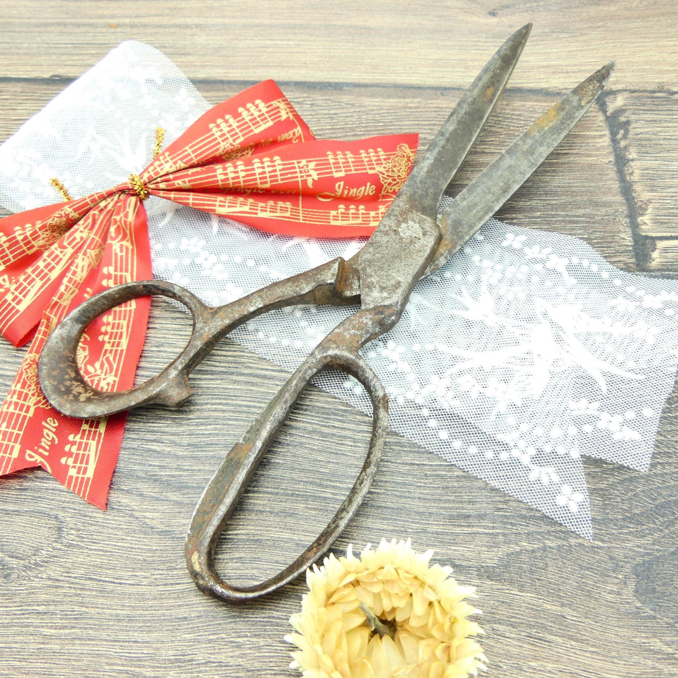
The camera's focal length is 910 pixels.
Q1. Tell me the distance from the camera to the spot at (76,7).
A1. 42.7 cm

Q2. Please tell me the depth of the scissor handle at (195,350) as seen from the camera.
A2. 30.8 cm

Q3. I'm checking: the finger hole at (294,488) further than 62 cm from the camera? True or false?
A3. false

